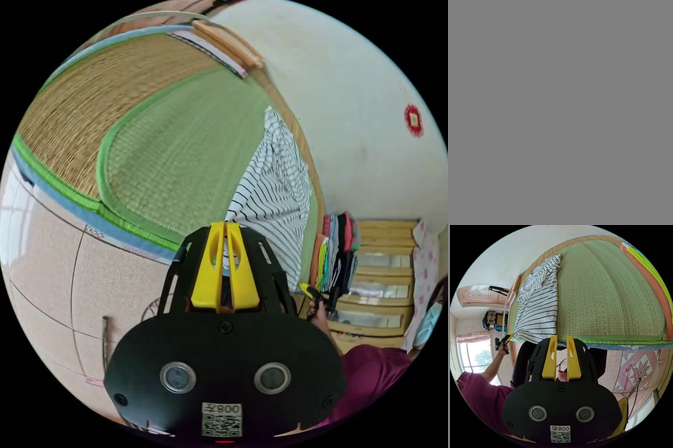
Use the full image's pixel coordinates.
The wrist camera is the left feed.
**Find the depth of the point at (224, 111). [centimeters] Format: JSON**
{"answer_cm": 29.3}

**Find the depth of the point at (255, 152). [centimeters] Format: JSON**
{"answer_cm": 38.7}

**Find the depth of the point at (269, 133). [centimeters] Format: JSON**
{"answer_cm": 44.4}

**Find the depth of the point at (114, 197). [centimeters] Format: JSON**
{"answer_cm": 14.4}

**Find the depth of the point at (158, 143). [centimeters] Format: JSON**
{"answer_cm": 18.5}

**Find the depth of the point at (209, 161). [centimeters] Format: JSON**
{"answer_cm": 26.5}

